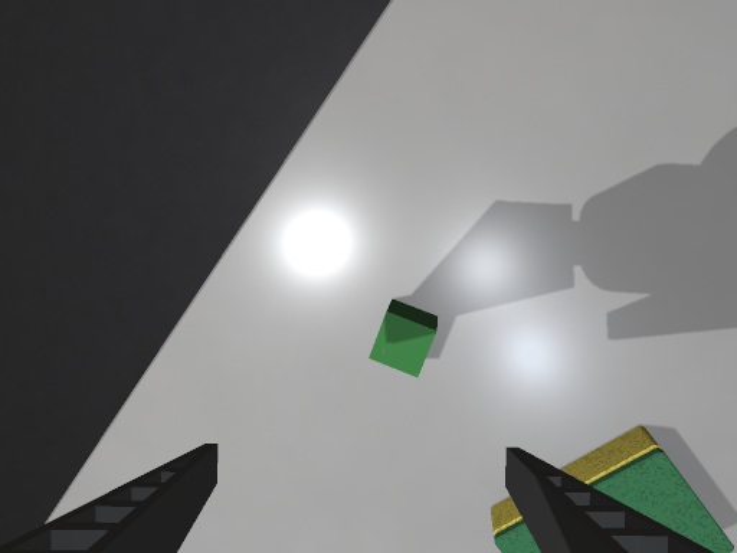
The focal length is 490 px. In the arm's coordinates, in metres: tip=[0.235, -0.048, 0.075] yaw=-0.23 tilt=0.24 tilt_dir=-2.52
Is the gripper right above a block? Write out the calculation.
Block: at (405, 337)
Spot straight below the gripper: (397, 346)
Offset right in the picture ≈ 0.005 m
Offset up in the picture ≈ 0.006 m
Picture right, in the arm's axes = (cos(yaw), sin(yaw)) = (cos(-0.23), sin(-0.23)) = (0.974, -0.228)
Picture up, in the arm's axes = (-sin(yaw), cos(yaw)) = (0.228, 0.974)
Move = offset right · picture right + offset up · picture up = 0.005 · (0.974, -0.228) + 0.006 · (0.228, 0.974) = (0.006, 0.005) m
New position = tip + move = (0.235, -0.048) + (0.006, 0.005) = (0.241, -0.043) m
Distance to move = √(0.006² + 0.005²) = 0.008 m
Lined up (within 0.02 m)? 0.008 < 0.02, so yes
